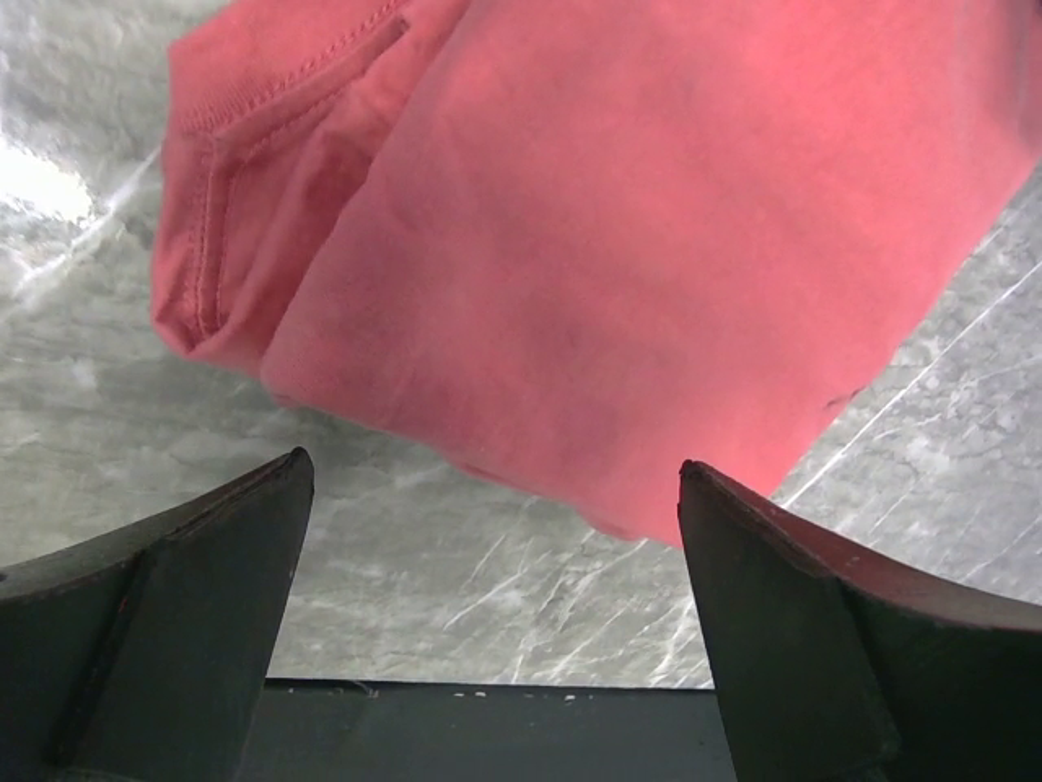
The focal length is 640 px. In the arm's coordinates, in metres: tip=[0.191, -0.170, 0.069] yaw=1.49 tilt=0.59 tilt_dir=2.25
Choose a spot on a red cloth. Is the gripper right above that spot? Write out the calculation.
Red cloth: at (580, 245)
Spot straight below the gripper: (459, 425)
Error right in the image ≈ 0.036 m
Error up in the image ≈ 0.044 m
Image right, in the arm's axes = (cos(yaw), sin(yaw)) = (cos(1.49), sin(1.49)) = (0.081, 0.997)
Image up, in the arm's axes = (-sin(yaw), cos(yaw)) = (-0.997, 0.081)
Move = error right · image right + error up · image up = 0.036 · (0.081, 0.997) + 0.044 · (-0.997, 0.081) = (-0.041, 0.039) m
New position = tip + move = (0.191, -0.170) + (-0.041, 0.039) = (0.150, -0.131) m
Length of the move = √((-0.041)² + 0.039²) = 0.057 m
Lined up (within 0.02 m)? 0.057 ≥ 0.02, so no
